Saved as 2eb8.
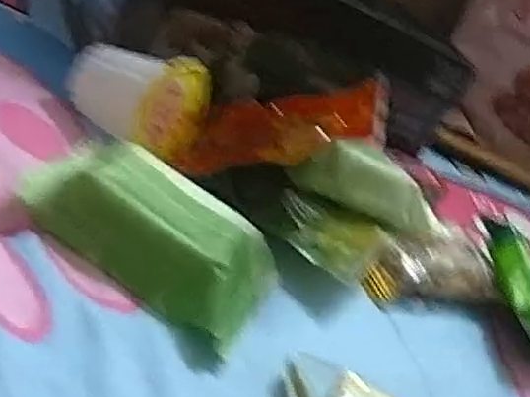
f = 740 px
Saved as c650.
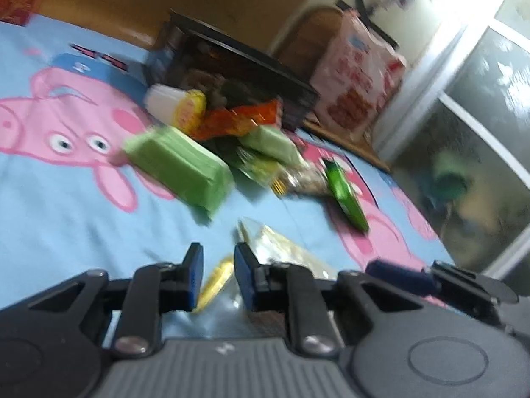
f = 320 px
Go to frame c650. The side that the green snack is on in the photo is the left.
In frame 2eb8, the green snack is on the left.
